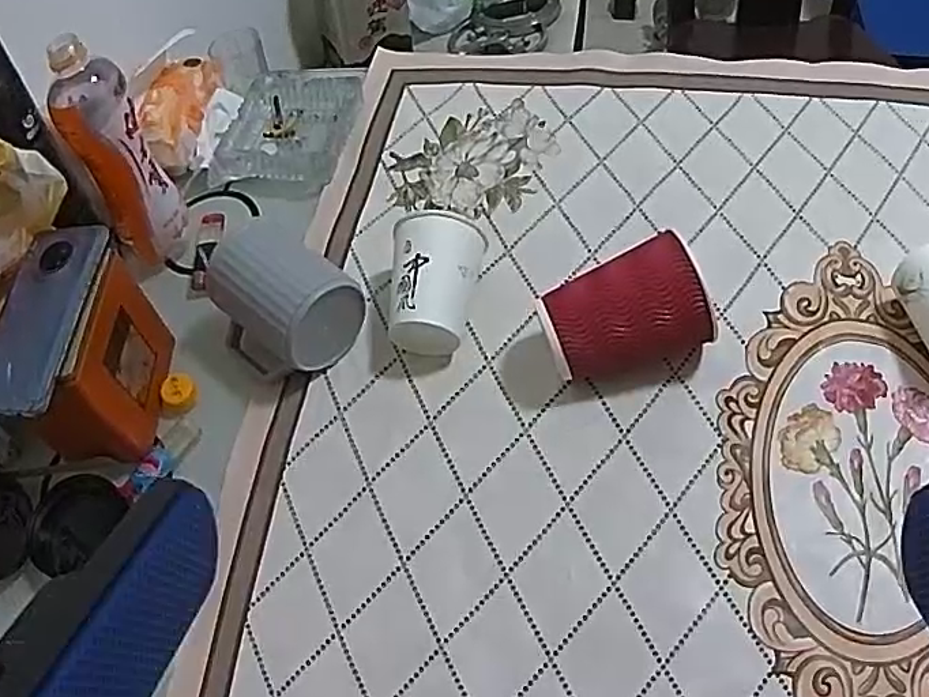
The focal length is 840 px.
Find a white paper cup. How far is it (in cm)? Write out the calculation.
Location: (433, 281)
Opposite edges: (427, 364), (443, 210)
Apparent span = √((443 − 427)² + (364 − 210)²) = 155 px
Physical span ≈ 11.3 cm
Depth = focal length × physical span / apparent span = 840 × 11.3 / 155 = 61.2 cm
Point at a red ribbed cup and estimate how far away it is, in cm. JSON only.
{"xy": [627, 308], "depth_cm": 54.9}
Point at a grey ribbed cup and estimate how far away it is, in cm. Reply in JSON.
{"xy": [286, 294], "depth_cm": 56.0}
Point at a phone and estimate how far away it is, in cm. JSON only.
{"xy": [42, 323], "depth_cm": 49.1}
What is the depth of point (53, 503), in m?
0.521
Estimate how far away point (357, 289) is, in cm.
59.0
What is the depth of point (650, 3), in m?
2.148
